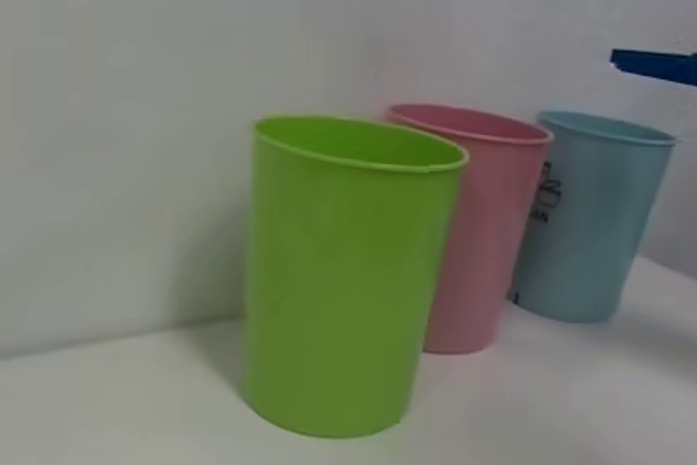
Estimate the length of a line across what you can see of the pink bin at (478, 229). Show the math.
Actual span ≈ 20.8 cm
Opposite edges: (463, 109), (500, 316)
Apparent span = √((500 − 463)² + (316 − 109)²) = 210 px
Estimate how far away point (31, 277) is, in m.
0.54
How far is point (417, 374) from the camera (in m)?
0.60
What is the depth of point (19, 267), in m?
0.53
